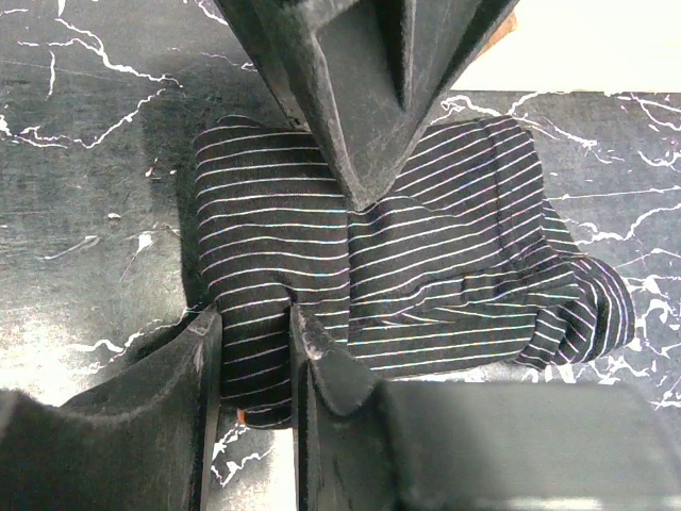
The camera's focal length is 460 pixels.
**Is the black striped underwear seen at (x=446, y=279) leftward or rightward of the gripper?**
Right.

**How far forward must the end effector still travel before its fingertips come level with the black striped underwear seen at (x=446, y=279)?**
24 millimetres.

